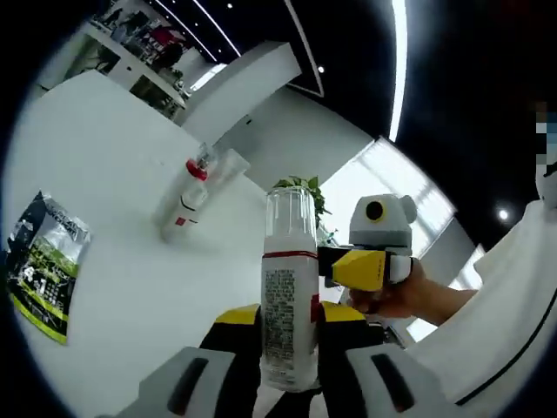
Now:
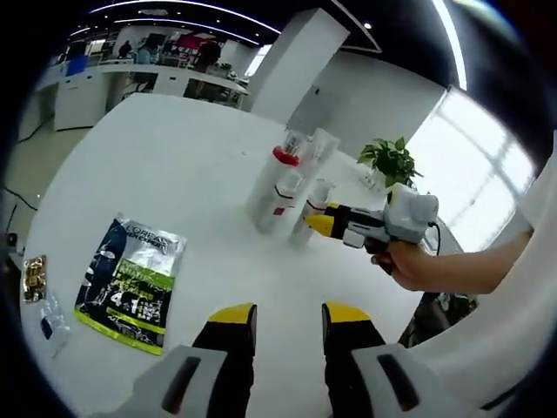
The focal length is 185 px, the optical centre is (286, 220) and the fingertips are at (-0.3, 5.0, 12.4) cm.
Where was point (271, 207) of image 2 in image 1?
[174, 216]
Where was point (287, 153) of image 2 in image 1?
[198, 167]
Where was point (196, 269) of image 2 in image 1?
[99, 263]
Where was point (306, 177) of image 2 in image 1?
[210, 192]
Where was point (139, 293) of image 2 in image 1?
[48, 273]
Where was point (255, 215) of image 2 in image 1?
[159, 222]
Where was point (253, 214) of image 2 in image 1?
[158, 221]
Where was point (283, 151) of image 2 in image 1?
[194, 165]
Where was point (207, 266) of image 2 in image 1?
[109, 262]
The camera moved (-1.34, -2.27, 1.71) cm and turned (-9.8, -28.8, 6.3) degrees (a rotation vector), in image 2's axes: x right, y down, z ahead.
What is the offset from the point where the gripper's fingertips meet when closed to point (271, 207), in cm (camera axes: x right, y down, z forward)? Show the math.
In image 1: (174, 216)
Lens distortion: too large to triangulate
Depth ~ 28.1 cm
Right of the camera = (x - centre x) * depth / focal length = (271 - 286) * 28.1 / 185 = -2.3 cm
Down from the camera = (y - centre y) * depth / focal length = (207 - 220) * 28.1 / 185 = -2.0 cm
Offset = (right, down, depth) - fingertips = (-2.3, -2.0, 28.1) - (-0.3, 5.0, 12.4) = (-2.0, -7.0, 15.7) cm
Is that point where the fingertips would close? no
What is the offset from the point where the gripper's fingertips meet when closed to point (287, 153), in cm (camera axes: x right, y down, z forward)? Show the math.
In image 1: (198, 167)
Lens distortion: too large to triangulate
Depth ~ 26.1 cm
Right of the camera ~ 0.1 cm
Down from the camera ~ -10.0 cm
Offset = (right, down, depth) - fingertips = (0.1, -10.0, 26.1) - (-0.3, 5.0, 12.4) = (0.4, -15.0, 13.7) cm
Is that point where the fingertips would close? no
